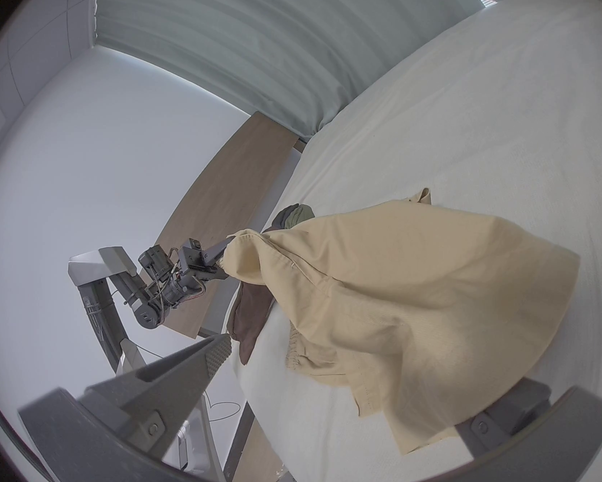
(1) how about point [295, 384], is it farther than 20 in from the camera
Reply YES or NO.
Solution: NO.
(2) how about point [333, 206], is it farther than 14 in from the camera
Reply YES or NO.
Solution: YES.
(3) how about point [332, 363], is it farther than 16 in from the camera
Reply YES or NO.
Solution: NO.
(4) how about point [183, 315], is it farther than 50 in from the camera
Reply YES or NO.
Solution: NO.
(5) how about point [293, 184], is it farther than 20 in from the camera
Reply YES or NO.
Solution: YES.
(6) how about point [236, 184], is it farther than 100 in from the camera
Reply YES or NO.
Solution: NO.
